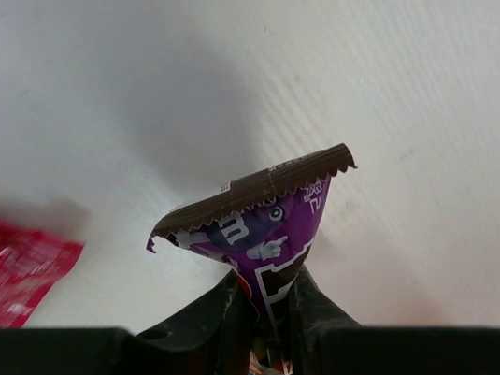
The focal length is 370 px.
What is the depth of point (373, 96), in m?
0.165
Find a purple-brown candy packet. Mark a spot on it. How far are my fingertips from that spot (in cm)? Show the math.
Where the fingertips would meet: at (272, 269), depth ~ 14.9 cm
Purple-brown candy packet: at (256, 226), depth ~ 10.3 cm
Ahead = object depth - fingertip depth = 10.3 - 14.9 = -4.6 cm
Right of the fingertips ~ -0.3 cm
Down from the fingertips ~ -1.7 cm
Distance = sqrt(ahead**2 + right**2 + down**2) = sqrt((-4.6)**2 + (-0.3)**2 + (-1.7)**2) = 4.9 cm
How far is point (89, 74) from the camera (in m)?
0.136
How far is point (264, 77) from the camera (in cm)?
15.1
